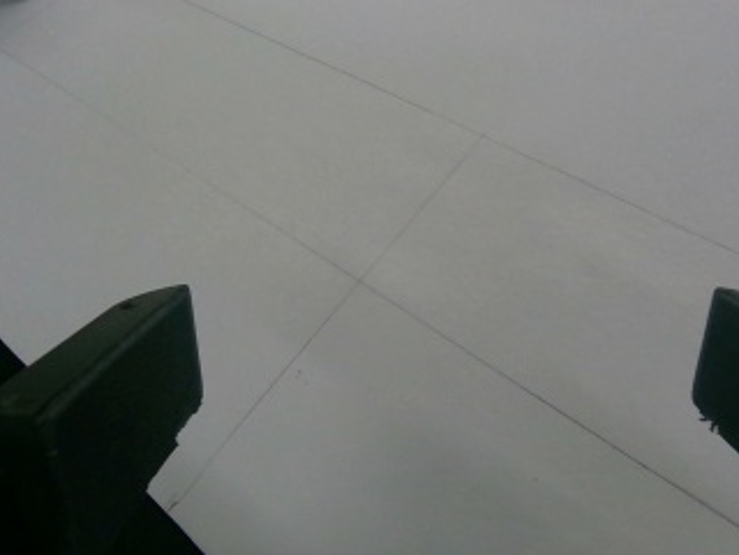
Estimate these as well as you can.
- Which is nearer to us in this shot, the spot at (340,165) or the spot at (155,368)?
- the spot at (155,368)
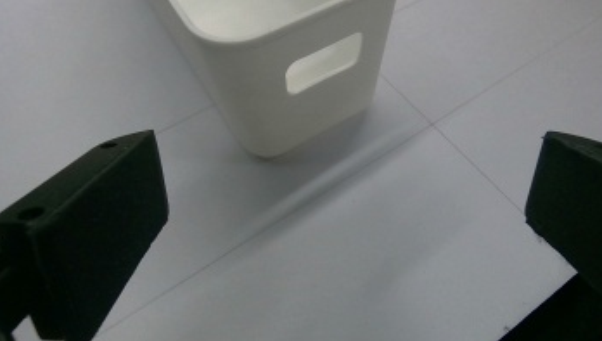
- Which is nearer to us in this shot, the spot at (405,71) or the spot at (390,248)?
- the spot at (390,248)
